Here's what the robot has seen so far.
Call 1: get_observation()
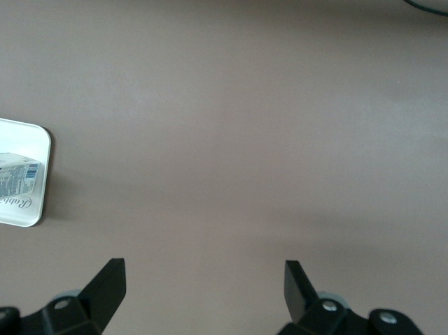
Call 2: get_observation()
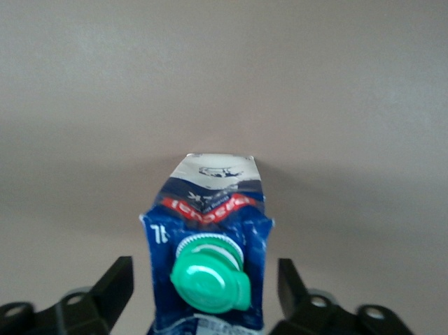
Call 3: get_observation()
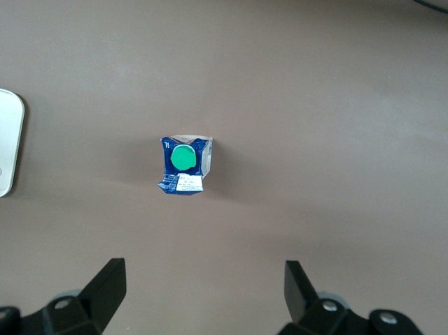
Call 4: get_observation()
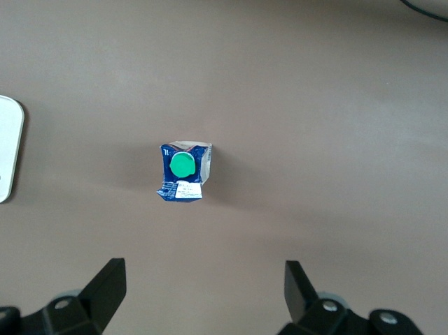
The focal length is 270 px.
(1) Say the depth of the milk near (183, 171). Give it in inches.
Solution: around 14.1 inches
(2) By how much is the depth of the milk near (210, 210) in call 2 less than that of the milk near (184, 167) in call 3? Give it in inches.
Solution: 8.2 inches
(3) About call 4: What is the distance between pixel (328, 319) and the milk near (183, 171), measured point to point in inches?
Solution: around 11.1 inches
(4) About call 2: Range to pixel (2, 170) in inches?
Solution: around 12.6 inches
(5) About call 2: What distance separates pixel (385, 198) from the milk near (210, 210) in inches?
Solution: around 9.9 inches
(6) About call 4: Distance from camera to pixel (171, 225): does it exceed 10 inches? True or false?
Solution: true
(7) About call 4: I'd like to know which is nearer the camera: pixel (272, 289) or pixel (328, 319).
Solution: pixel (328, 319)
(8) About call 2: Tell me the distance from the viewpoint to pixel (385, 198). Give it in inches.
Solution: around 12.2 inches
